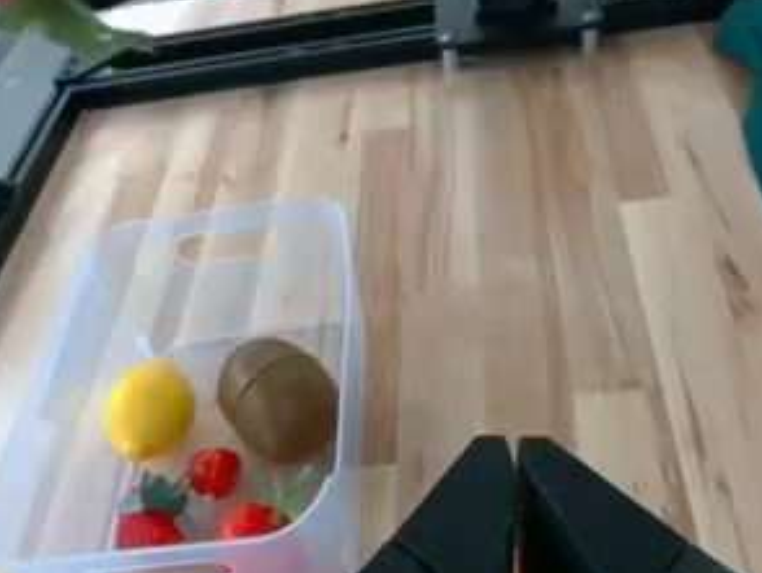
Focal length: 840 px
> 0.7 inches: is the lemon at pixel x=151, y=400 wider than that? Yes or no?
yes
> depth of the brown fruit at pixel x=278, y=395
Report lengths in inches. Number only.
15.6
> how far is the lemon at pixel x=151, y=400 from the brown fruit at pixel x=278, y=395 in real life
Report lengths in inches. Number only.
3.0
